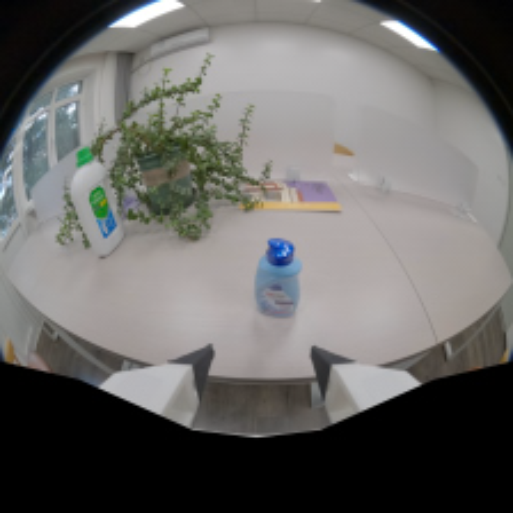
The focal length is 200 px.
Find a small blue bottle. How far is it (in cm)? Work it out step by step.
Pixel: (278, 278)
Edges: (257, 276), (298, 279)
Size in the image = sqrt((298 - 257)^2 + (279 - 276)^2) = 41 px
Actual size ≈ 4.5 cm
Depth = focal length * actual size / size in the image = 200 * 4.5 / 41 = 22.0 cm
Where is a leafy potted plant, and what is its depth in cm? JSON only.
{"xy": [172, 161], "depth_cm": 37.2}
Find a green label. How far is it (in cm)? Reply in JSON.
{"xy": [97, 207], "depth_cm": 31.0}
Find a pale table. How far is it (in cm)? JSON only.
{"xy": [379, 287], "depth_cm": 28.0}
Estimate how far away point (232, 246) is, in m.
0.371
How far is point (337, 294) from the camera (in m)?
0.278
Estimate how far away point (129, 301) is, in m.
0.275
